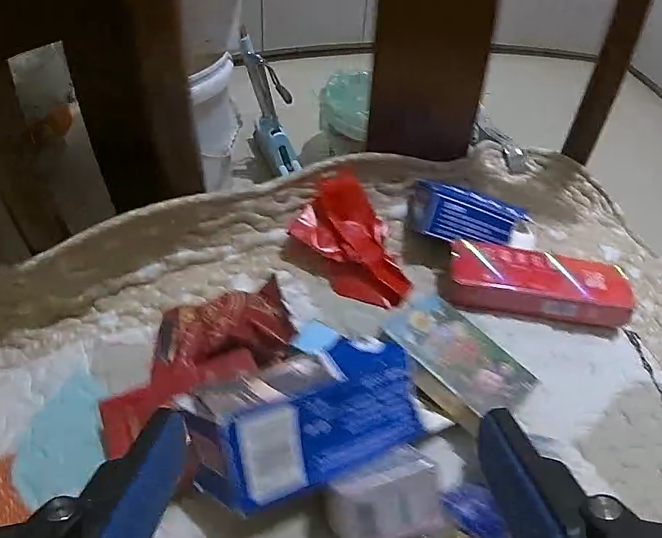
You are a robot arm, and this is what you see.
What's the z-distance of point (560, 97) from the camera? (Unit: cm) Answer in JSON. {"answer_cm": 148.7}
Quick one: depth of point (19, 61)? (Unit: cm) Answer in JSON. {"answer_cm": 93.6}
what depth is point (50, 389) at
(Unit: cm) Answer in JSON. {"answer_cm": 24.0}
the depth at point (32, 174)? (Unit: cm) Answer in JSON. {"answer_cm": 21.0}
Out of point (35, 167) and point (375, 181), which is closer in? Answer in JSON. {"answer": "point (35, 167)"}
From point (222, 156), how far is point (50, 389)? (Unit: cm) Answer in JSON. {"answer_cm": 72.5}
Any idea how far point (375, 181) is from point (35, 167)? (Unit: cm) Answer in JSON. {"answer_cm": 23.5}
